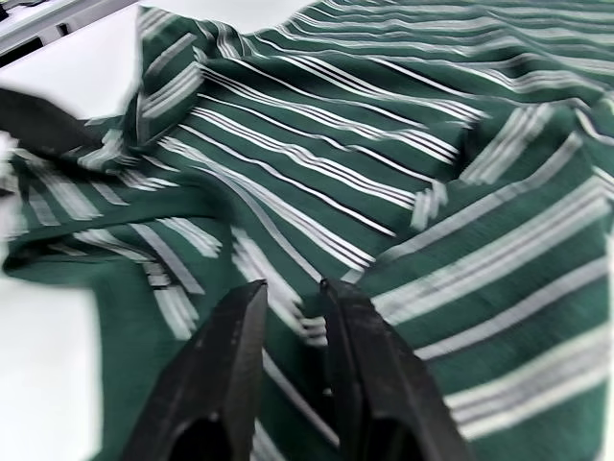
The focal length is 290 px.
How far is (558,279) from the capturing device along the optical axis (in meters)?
0.088

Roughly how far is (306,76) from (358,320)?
7.33 inches

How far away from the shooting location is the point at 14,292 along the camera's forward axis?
0.142m

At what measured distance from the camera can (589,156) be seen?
0.351ft

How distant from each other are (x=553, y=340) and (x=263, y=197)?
12.2cm

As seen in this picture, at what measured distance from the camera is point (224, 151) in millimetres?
180

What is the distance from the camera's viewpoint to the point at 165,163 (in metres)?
0.183

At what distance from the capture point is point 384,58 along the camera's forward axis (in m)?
0.188

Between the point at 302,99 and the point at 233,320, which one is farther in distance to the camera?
the point at 302,99

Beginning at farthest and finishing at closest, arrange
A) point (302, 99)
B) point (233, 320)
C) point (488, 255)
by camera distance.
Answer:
point (302, 99) > point (488, 255) > point (233, 320)

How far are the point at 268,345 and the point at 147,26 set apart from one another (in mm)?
228

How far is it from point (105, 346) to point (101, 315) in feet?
0.044

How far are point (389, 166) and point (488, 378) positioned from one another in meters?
0.094

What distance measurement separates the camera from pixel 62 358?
4.80 inches

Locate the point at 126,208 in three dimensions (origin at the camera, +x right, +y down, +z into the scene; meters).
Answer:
(-0.092, -0.021, 0.151)

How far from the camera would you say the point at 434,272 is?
0.101 metres

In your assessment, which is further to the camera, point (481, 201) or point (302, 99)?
point (302, 99)

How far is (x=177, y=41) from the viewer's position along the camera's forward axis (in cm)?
20.1

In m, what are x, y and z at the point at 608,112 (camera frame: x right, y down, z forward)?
(0.135, -0.061, 0.126)

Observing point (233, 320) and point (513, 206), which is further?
point (513, 206)

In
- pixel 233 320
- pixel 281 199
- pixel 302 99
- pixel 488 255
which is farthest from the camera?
pixel 302 99

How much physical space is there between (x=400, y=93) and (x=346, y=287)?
14.1cm

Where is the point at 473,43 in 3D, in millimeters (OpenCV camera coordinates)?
(112, -138, 194)
